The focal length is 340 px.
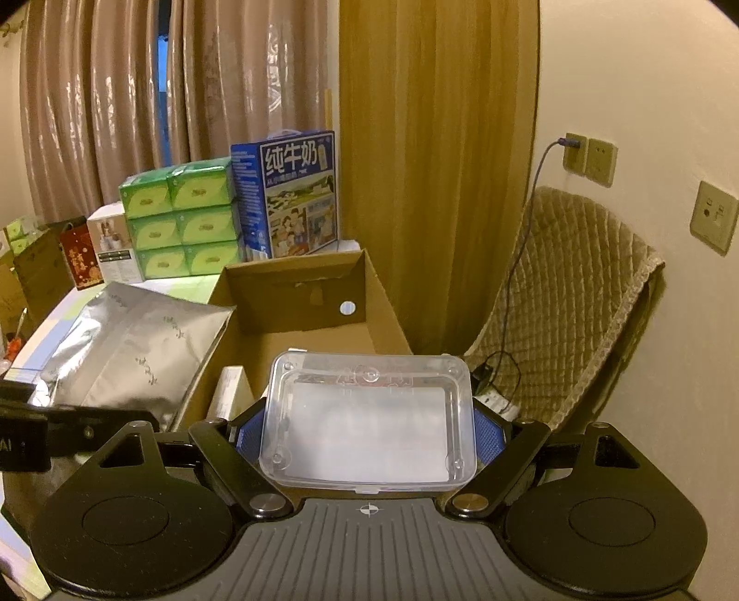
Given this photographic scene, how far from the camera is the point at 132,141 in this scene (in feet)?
4.081

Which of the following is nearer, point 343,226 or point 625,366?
point 625,366

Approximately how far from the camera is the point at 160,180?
0.576m

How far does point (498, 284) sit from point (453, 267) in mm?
171

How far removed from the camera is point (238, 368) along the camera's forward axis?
37.4 centimetres

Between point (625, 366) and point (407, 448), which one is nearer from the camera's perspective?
point (407, 448)

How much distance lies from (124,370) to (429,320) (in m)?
0.956

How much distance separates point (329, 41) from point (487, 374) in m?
1.500

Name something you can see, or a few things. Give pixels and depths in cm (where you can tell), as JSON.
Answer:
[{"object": "blue milk carton", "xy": [289, 194], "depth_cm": 67.3}, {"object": "silver pouch", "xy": [134, 352], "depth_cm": 14.2}, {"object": "clear plastic lidded container", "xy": [370, 421]}, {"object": "quilted chair", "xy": [568, 301], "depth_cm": 62.4}]

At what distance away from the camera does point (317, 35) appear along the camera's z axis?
116.6 centimetres

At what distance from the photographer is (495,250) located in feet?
3.071

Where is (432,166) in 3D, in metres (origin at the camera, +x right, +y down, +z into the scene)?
(0.157, -0.372, 0.775)

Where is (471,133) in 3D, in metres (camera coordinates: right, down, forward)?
(0.255, -0.455, 0.735)

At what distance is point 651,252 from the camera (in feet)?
1.356

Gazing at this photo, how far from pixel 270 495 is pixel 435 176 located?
84.8cm

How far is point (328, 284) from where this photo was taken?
0.517m

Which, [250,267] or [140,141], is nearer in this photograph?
[250,267]

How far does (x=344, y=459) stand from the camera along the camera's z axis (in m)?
0.112
